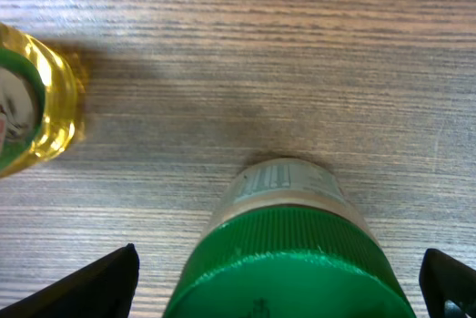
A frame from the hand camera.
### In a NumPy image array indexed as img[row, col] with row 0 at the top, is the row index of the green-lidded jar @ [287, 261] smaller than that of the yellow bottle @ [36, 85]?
No

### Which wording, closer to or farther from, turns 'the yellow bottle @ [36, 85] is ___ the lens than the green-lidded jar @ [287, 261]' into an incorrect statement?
Closer to

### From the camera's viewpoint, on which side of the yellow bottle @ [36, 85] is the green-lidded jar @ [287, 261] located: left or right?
Right

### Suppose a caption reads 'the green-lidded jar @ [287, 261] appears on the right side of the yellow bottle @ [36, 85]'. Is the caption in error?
No

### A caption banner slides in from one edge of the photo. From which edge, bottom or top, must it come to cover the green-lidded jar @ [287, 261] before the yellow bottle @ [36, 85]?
Bottom

